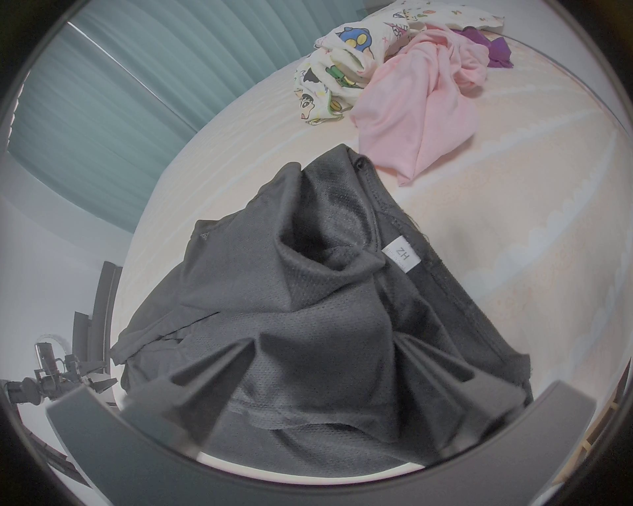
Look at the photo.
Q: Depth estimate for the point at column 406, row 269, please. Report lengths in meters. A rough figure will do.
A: 0.09 m
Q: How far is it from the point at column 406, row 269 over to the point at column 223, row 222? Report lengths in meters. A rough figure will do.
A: 0.16 m
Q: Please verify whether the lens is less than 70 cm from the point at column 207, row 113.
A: Nope
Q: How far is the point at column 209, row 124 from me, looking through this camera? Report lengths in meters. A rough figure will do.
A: 0.70 m
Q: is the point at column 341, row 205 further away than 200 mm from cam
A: Nope
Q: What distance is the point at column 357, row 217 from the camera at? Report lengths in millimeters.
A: 104 mm
